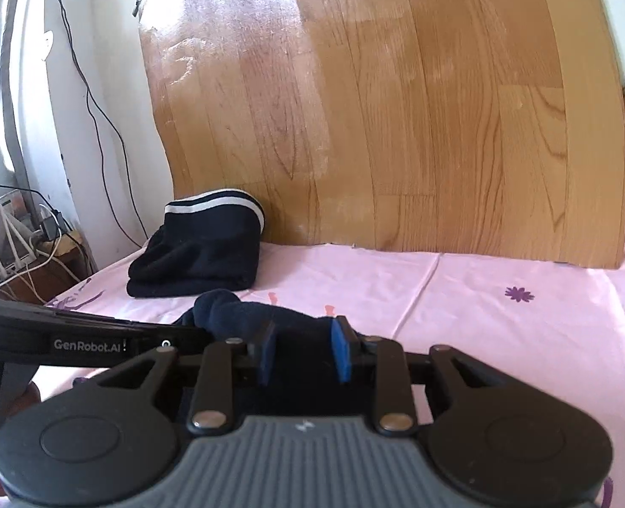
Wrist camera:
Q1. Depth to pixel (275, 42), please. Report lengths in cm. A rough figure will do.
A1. 39 centimeters, roughly.

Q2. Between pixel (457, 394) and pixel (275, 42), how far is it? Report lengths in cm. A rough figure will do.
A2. The distance is about 48 centimeters.

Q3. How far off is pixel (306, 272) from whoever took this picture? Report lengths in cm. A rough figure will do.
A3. 45 centimeters, roughly.

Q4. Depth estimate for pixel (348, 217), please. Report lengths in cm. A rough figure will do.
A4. Depth: 48 centimeters.

